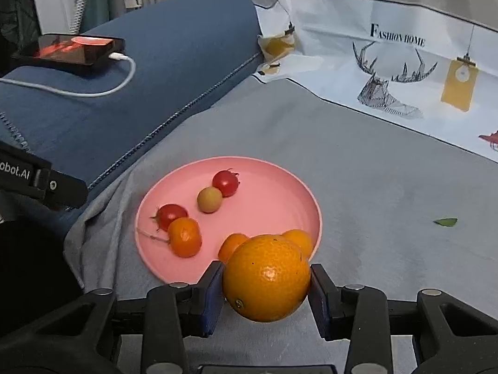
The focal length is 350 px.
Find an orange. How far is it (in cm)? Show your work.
Position in the image: (266, 273)
Endpoints: (241, 315), (291, 243)
Apparent span = √((291 − 241)² + (315 − 243)²) = 88 px
Real span ≈ 3.4 cm
Depth = focal length × real span / apparent span = 350 × 3.4 / 88 = 13.5 cm
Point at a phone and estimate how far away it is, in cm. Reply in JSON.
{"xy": [80, 54], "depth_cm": 34.7}
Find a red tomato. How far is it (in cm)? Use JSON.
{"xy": [168, 212], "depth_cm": 36.1}
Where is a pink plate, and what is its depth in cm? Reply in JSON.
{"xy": [272, 201], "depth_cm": 40.6}
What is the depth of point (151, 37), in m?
0.444
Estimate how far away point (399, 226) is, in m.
0.393
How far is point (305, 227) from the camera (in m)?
0.374
